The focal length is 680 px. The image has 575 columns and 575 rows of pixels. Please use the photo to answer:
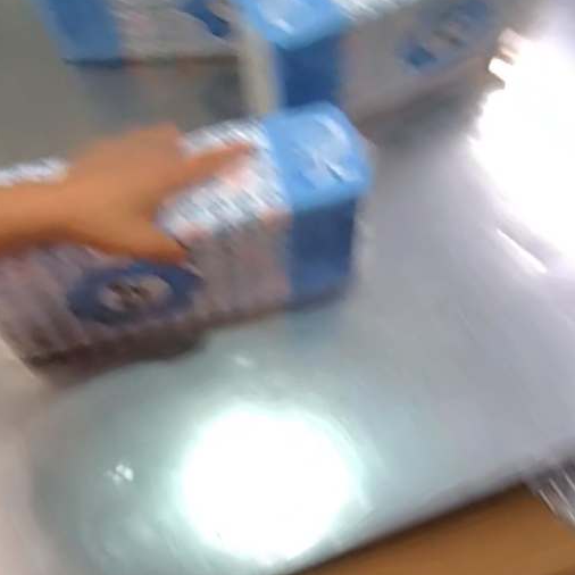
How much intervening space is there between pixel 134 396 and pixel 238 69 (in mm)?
374

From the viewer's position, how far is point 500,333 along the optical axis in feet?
2.164

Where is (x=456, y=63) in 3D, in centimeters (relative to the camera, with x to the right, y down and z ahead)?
(18.7, -24.9, 73.2)

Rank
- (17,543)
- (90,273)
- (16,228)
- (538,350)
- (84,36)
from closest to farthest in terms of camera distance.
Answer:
(16,228), (90,273), (17,543), (538,350), (84,36)

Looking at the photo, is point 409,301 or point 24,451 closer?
point 24,451

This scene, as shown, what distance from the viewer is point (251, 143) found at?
0.530 meters

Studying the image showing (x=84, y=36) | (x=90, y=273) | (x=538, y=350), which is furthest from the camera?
(x=84, y=36)

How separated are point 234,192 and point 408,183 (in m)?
0.229

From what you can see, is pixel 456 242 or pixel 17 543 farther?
pixel 456 242

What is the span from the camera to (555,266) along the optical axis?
2.154 ft

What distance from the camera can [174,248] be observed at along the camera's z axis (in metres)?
0.500

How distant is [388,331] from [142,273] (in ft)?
0.842

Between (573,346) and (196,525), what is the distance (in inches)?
15.15

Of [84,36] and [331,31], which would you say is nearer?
[331,31]

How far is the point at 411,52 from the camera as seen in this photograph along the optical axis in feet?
2.214

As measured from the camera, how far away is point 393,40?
0.643 m

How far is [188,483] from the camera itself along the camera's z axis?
1.983ft

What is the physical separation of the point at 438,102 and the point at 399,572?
19.47 inches

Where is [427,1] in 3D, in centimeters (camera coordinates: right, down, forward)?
(13.1, -26.7, 61.8)

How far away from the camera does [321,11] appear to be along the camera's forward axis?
1.930 ft

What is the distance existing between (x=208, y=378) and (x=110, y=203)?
237 mm

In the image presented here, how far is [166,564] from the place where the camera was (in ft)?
1.849

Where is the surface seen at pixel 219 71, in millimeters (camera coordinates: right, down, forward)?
(-76, -244, 761)
